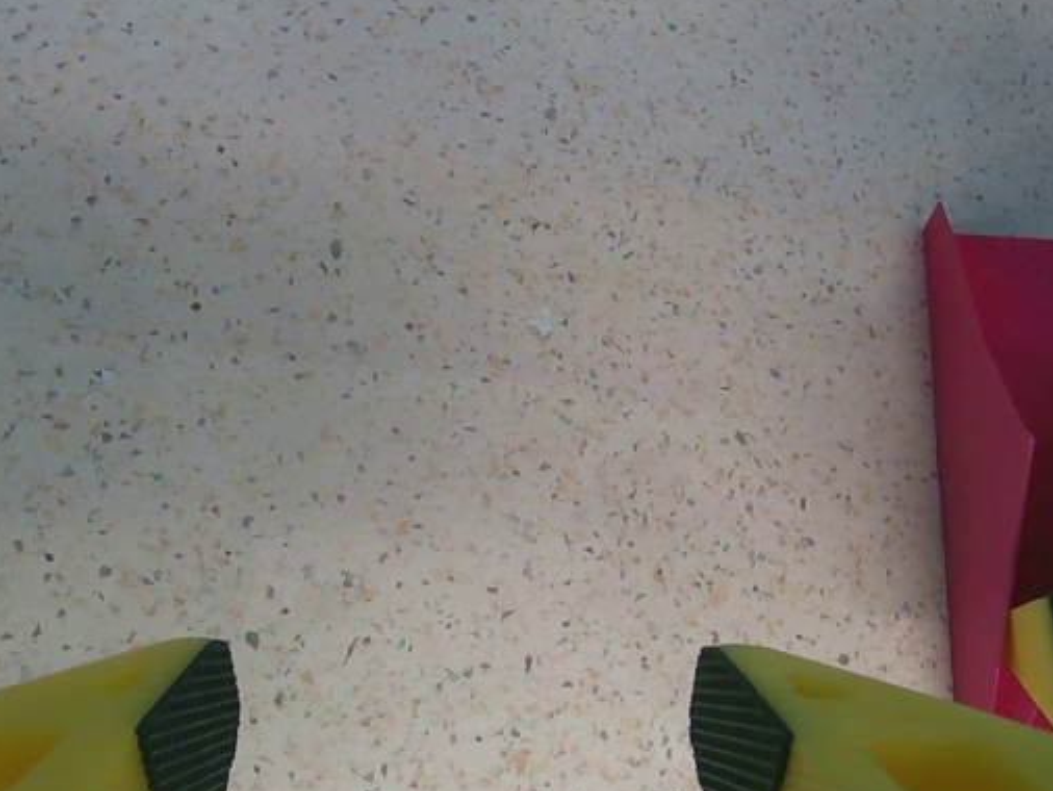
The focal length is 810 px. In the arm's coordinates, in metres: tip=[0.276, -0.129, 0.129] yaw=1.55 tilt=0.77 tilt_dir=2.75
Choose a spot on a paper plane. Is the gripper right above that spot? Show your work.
Paper plane: at (1004, 450)
Spot straight below the gripper: (311, 626)
Offset right in the image ≈ 0.199 m
Offset up in the image ≈ 0.049 m
Image right, in the arm's axes = (cos(yaw), sin(yaw)) = (cos(1.55), sin(1.55)) = (0.021, 1.000)
Image up, in the arm's axes = (-sin(yaw), cos(yaw)) = (-1.000, 0.021)
Move = offset right * image right + offset up * image up = 0.199 * (0.021, 1.000) + 0.049 * (-1.000, 0.021) = (-0.045, 0.200) m
Target = tip + move = (0.276, -0.129) + (-0.045, 0.200) = (0.231, 0.071) m
Distance to move = sqrt((-0.045)^2 + 0.200^2) = 0.205 m
Lined up (within 0.02 m)? 0.205 >= 0.02, so no
